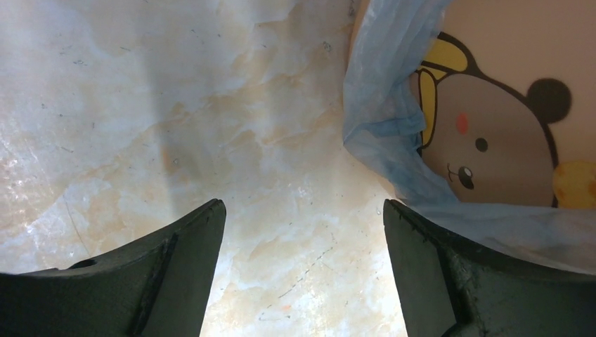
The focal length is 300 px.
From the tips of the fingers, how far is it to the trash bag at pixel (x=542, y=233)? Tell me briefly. That's about 9.4 cm.
